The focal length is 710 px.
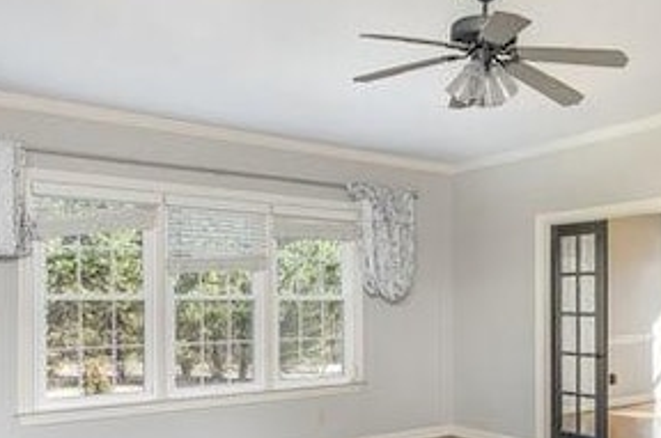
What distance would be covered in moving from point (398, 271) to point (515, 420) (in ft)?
5.70

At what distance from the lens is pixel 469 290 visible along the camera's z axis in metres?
6.74

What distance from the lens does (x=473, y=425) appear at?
6503 millimetres

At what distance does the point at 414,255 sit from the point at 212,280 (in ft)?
6.24

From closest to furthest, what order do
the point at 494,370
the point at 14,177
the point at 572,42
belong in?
the point at 572,42
the point at 14,177
the point at 494,370

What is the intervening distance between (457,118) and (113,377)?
3.13m

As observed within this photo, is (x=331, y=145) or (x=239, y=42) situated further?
(x=331, y=145)

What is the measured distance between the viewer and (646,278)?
27.4 feet

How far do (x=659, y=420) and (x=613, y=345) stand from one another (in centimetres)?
125

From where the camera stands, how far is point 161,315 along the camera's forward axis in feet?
18.2

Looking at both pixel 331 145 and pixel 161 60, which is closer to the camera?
pixel 161 60

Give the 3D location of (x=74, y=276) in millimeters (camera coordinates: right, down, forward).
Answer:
(-1738, 436, 5385)

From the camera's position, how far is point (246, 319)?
19.6 ft

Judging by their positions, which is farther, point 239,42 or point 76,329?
point 76,329

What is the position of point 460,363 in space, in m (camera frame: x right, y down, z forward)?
(1.27, 1.42, 6.76)

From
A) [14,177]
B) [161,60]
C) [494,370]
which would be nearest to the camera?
[161,60]

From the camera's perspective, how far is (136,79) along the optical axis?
4.73 m

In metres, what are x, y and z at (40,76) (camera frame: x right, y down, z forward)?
(-1.68, -0.81, 4.81)

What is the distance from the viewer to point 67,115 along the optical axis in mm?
5424

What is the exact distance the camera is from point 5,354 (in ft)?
16.6

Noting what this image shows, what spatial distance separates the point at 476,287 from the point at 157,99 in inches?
128

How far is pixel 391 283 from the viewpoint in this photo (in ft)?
21.3

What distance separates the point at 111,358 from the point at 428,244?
117 inches
